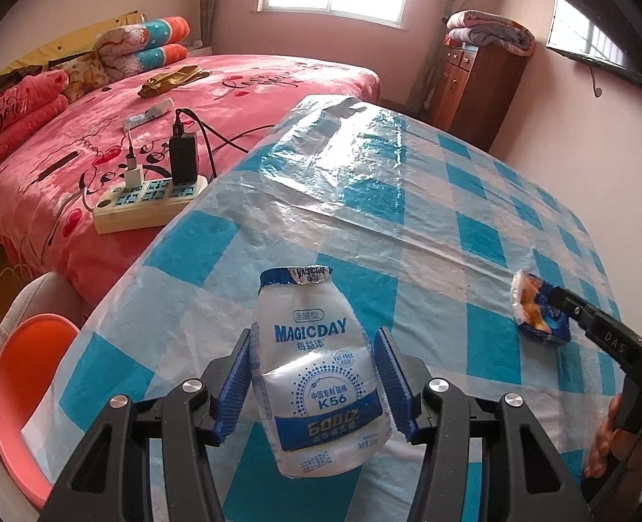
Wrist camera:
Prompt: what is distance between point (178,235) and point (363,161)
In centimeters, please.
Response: Just about 19.2 centimeters.

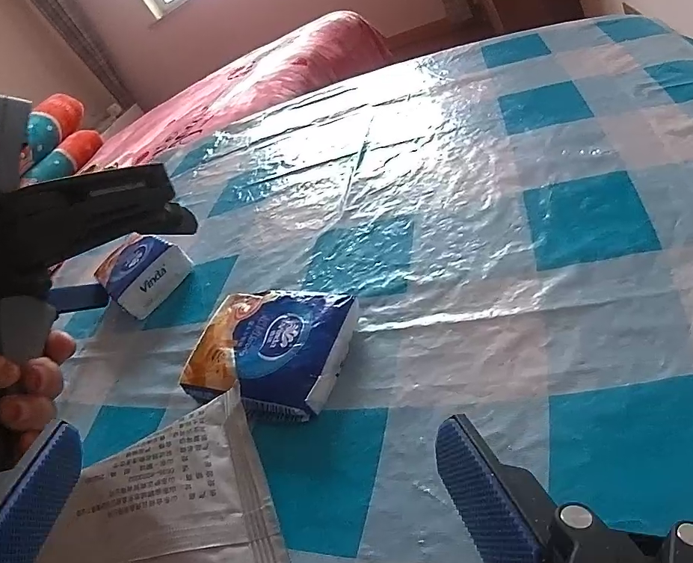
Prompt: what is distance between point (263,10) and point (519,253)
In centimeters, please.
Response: Just about 275.3 centimeters.

